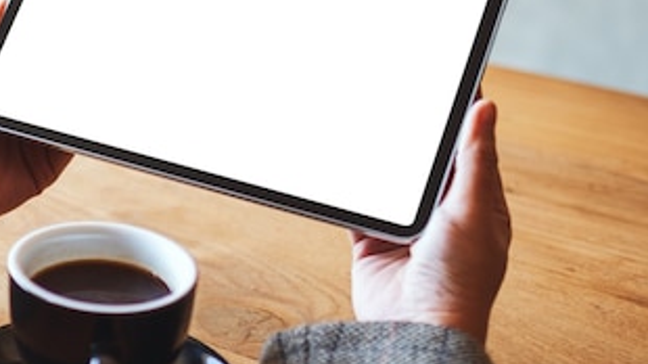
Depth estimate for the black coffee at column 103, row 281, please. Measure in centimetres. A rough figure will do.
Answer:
93
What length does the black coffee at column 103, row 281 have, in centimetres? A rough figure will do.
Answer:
6
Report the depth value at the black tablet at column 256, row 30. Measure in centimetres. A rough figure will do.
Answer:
105
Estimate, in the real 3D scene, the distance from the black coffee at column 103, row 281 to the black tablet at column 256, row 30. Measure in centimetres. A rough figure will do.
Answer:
19
